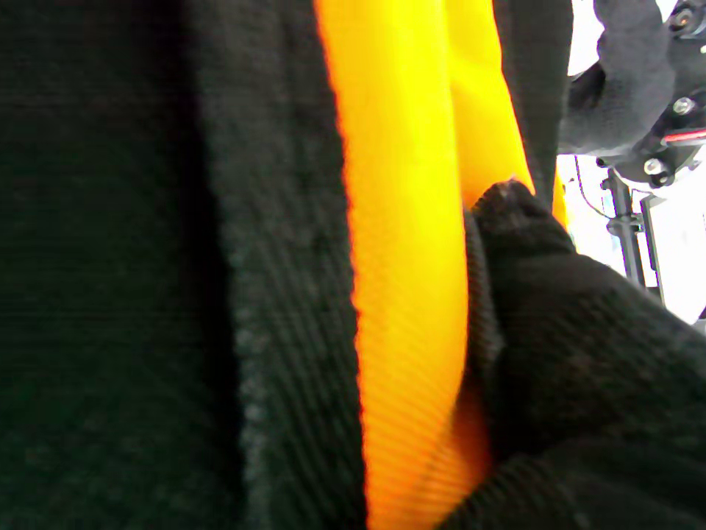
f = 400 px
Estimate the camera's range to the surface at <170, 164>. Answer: 6.9 cm
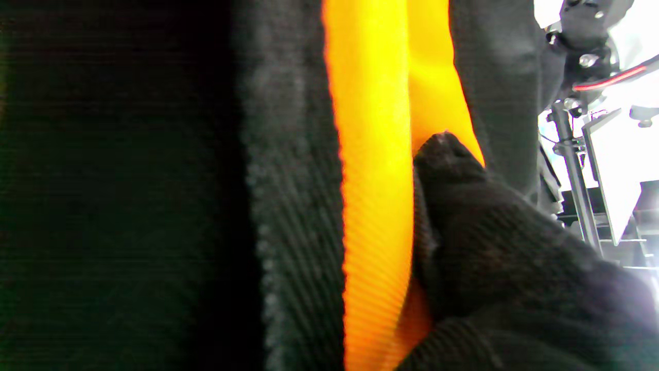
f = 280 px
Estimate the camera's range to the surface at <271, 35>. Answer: 5.2 cm
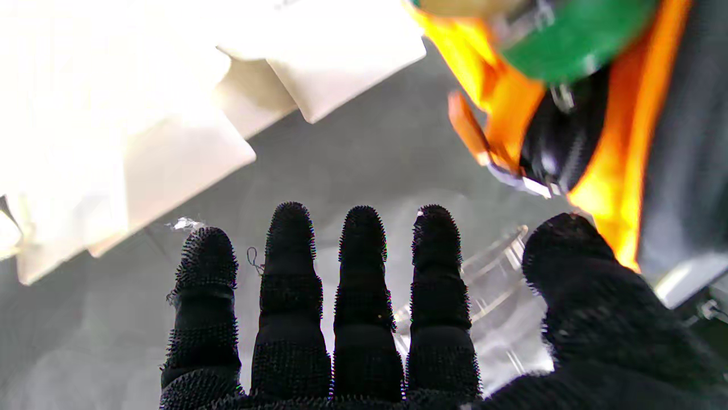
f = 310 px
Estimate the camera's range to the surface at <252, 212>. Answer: 58.9 cm
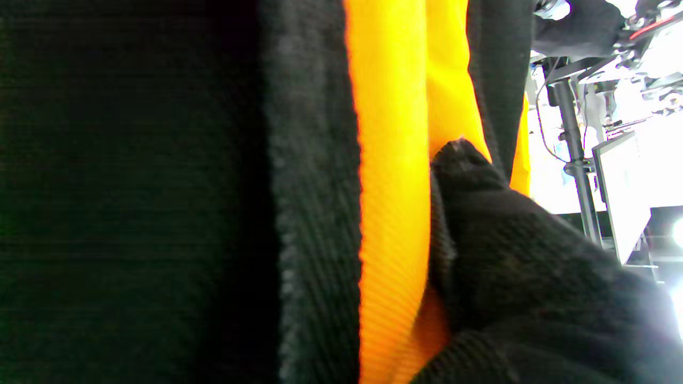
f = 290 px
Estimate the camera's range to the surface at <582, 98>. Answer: 82.2 cm
